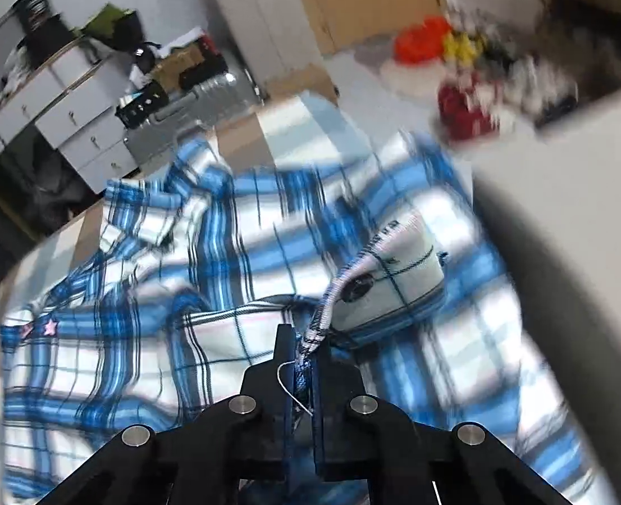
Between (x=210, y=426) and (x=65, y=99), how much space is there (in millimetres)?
1505

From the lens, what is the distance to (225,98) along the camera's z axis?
103.1 centimetres

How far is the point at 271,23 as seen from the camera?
1.080 m

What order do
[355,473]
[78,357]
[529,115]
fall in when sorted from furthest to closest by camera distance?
[529,115] > [78,357] > [355,473]

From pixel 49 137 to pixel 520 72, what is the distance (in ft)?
6.009

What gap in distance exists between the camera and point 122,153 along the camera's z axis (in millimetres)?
1290

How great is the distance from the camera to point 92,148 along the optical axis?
122.3 cm

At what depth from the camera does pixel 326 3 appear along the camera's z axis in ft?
4.825

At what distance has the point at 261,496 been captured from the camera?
152mm

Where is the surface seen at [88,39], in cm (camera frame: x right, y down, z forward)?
(-95.6, -92.2, 105.6)

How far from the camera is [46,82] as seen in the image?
0.958 m

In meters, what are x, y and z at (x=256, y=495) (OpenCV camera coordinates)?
(-0.029, 0.132, 0.153)

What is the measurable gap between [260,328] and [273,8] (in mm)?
1259

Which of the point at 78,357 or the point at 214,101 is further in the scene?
the point at 214,101

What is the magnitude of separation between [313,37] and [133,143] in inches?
30.75

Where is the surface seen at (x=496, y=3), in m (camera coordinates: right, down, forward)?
(0.977, -1.290, 1.265)

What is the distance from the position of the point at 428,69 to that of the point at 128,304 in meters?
1.446

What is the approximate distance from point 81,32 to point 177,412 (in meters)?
1.586

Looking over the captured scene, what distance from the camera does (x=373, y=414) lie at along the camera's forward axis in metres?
0.076

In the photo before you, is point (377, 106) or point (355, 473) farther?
point (377, 106)

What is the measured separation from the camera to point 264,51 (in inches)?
45.30

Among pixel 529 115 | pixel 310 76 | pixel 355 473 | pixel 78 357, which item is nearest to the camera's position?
pixel 355 473
